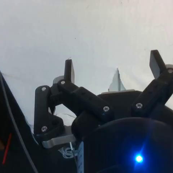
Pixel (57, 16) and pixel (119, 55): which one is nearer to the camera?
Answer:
Pixel (57, 16) is nearer.
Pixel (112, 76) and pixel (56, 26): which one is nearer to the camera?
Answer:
Pixel (56, 26) is nearer.
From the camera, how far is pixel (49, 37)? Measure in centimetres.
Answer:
Depth: 61.2 cm.
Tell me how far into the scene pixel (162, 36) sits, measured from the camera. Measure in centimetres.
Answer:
I'd say 61.0 cm.
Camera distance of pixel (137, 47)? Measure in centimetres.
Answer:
I'd estimate 63.5 cm.
